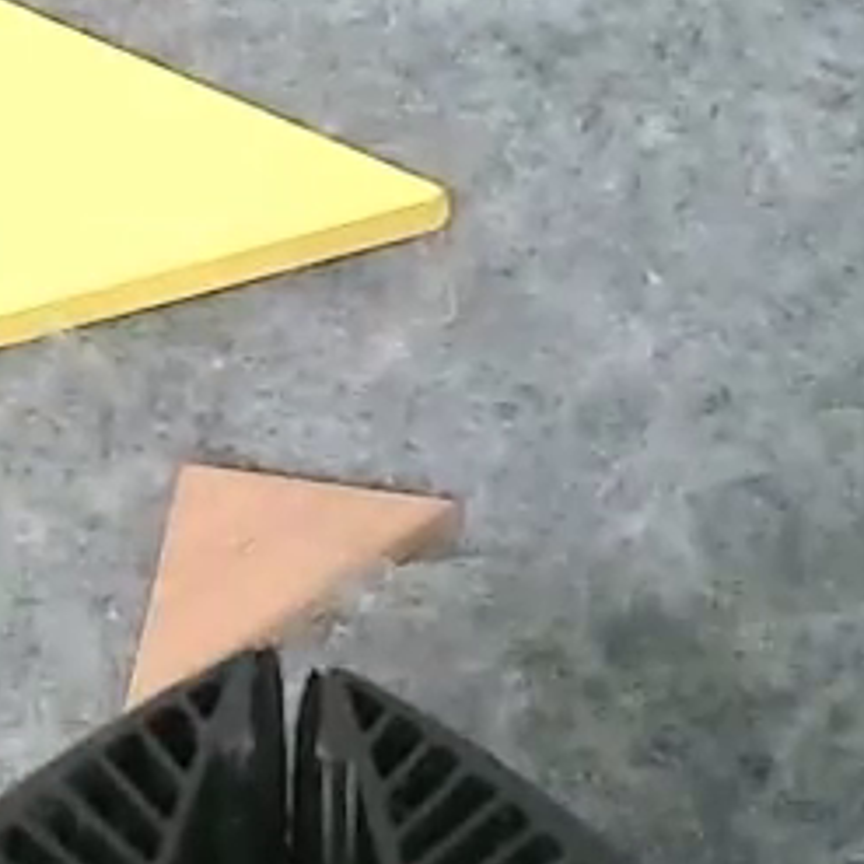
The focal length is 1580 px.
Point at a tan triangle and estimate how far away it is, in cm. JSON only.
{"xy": [271, 568], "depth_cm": 19.7}
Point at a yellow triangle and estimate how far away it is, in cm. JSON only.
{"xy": [110, 155], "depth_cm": 22.3}
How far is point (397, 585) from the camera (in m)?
0.198
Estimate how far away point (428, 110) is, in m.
0.232
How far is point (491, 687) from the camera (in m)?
0.192
